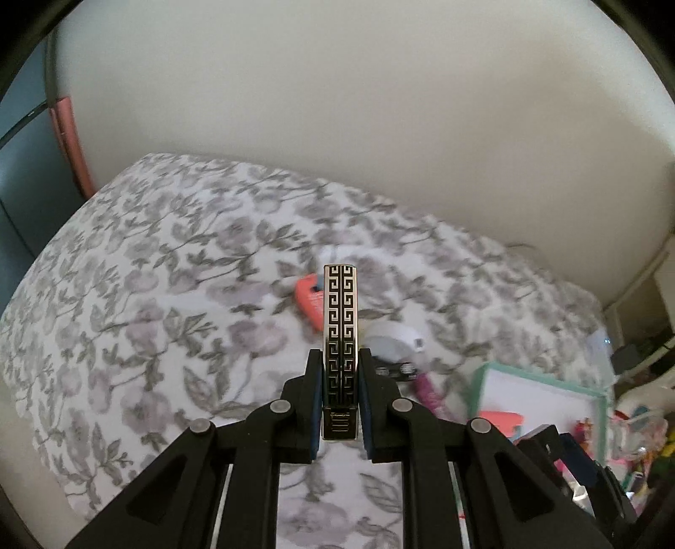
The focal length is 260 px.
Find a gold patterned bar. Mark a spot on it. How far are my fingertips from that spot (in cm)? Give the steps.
Where the fingertips would meet: pixel (335, 358), depth ≈ 13.1 cm
Gold patterned bar: pixel (341, 303), depth ≈ 11.5 cm
Ahead = object depth − fingertip depth = 11.5 − 13.1 = -1.6 cm
Right of the fingertips ≈ 0.2 cm
Down from the fingertips ≈ -2.9 cm
Straight-line distance = √(ahead² + right² + down²) = √((-1.6)² + 0.2² + (-2.9)²) = 3.3 cm
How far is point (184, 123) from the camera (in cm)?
46.9
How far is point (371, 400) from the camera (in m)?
0.084
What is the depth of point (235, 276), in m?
0.319
